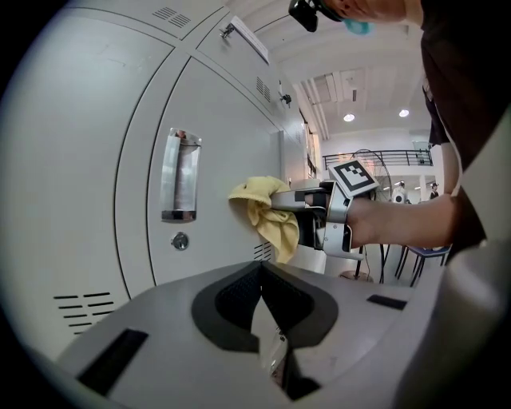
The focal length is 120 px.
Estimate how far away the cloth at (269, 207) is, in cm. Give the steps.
Real size ≈ 14.8 cm
Edge pixels: (247, 179), (297, 243)
Apparent size = sqrt((297 - 247)^2 + (243 - 179)^2) = 81 px
Distance from the camera = focal length * real size / apparent size = 120 * 14.8 / 81 = 21.9 cm
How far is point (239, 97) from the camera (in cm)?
19.7
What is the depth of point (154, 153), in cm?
9.8
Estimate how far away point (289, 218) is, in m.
0.21
